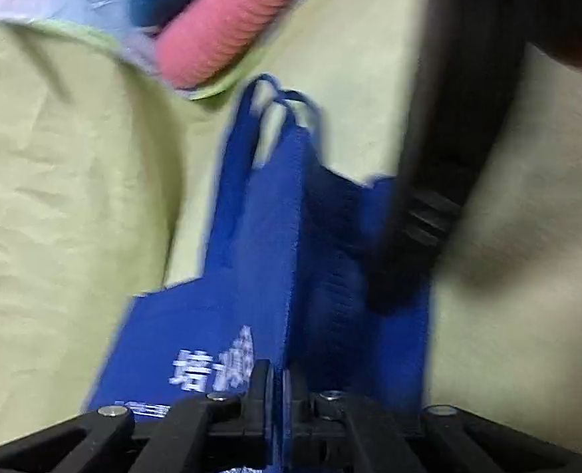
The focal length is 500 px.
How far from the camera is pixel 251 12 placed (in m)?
0.68

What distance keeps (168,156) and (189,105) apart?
115 mm

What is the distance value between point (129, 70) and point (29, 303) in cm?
44.3

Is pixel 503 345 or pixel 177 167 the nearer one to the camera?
pixel 503 345

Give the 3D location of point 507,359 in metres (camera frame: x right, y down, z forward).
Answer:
(0.090, 0.050, 0.189)

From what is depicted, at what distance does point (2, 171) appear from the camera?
0.67 m

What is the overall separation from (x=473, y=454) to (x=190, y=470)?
4.8 centimetres

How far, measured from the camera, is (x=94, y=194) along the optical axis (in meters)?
0.72

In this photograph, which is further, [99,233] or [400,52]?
[99,233]

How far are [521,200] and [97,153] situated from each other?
0.69 m

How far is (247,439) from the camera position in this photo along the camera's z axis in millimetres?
97

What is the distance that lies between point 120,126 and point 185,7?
8.90 inches

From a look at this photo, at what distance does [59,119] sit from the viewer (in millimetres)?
739

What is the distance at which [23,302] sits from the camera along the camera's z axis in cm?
62.1

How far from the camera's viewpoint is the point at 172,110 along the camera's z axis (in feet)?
2.80

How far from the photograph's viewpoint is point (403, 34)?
37.7cm

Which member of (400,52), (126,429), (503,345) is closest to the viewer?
(126,429)

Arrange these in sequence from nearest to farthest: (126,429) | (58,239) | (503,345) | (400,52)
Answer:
1. (126,429)
2. (503,345)
3. (400,52)
4. (58,239)

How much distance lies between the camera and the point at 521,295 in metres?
0.20

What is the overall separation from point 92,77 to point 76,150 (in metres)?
0.14

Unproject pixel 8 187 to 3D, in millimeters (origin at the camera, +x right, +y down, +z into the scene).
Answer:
(-424, -80, 666)

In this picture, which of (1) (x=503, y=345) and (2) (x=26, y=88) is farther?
(2) (x=26, y=88)

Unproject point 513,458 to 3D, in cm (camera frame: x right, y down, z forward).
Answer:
(4.1, 4.0, 7.8)
